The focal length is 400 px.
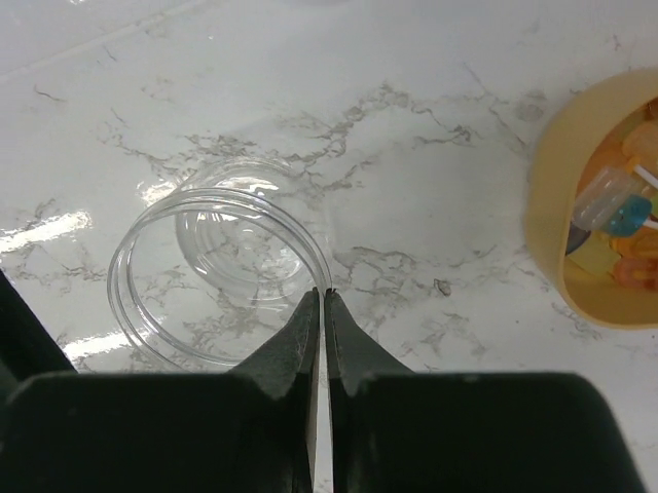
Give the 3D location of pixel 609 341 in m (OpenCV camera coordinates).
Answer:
(0.160, 0.054, 0.226)

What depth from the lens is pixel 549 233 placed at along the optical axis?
0.163m

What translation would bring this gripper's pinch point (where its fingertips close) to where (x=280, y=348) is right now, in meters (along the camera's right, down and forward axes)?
(-0.009, 0.003, -0.056)

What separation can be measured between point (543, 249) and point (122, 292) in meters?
0.213

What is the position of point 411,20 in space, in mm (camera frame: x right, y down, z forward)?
(34, -91, 160)

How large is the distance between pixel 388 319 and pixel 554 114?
129 mm

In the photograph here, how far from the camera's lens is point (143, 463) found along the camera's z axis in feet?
0.099

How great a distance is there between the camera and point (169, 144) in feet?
0.607

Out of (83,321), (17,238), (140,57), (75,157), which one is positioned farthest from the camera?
(83,321)

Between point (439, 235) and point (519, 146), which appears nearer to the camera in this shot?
point (519, 146)

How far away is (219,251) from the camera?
0.208m

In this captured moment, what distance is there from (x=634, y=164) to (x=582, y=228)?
0.032 metres

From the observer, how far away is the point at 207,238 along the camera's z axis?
0.673ft

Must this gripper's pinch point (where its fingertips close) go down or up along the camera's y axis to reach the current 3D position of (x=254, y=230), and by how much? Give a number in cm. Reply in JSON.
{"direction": "up", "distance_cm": 2.9}

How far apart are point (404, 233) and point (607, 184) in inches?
3.49

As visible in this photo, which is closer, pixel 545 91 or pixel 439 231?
pixel 545 91

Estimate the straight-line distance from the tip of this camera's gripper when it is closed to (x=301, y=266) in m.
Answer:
0.063

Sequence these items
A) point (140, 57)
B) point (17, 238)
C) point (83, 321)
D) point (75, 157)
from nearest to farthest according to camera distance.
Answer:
point (140, 57)
point (75, 157)
point (17, 238)
point (83, 321)

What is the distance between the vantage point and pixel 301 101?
175mm

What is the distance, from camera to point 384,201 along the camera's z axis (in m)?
0.194

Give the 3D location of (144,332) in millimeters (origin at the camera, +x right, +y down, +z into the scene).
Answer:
(-107, 50, 234)

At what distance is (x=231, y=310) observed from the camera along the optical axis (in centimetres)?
22.5

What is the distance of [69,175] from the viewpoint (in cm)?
19.3

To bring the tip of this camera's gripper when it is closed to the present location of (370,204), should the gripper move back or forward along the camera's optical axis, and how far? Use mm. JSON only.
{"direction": "forward", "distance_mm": 46}

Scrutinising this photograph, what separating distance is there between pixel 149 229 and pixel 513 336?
0.206 metres

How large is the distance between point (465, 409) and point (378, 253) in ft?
0.573

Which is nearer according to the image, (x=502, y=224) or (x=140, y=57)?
(x=140, y=57)
